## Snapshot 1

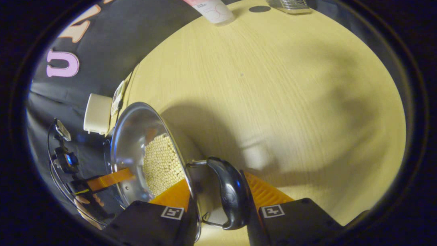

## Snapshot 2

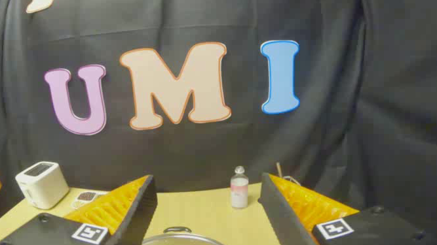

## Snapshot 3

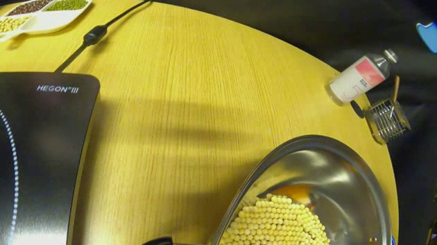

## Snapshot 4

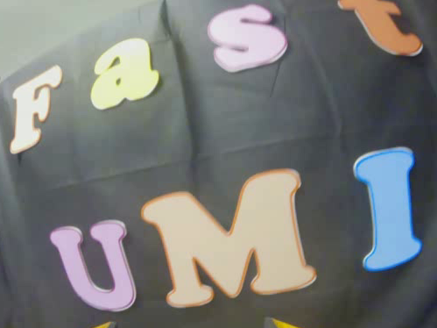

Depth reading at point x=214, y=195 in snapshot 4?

0.623 meters

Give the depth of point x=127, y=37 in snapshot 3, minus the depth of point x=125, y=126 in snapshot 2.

-0.472 meters

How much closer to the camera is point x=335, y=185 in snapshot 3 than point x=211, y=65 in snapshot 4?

0.445 meters

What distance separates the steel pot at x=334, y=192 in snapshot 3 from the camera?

0.217 meters

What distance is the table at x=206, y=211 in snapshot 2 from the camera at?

0.710 meters

